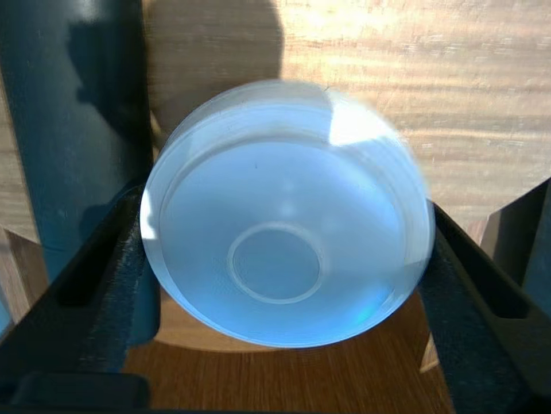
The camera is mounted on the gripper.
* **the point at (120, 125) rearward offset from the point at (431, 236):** 3.1cm
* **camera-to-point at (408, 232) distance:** 9.4cm
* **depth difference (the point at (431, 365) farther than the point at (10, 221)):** 10.2cm
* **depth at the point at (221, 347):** 32.1cm
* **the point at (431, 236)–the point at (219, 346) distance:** 26.8cm
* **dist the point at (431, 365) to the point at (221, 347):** 16.6cm
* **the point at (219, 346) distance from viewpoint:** 32.1cm
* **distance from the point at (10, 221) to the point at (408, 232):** 16.2cm
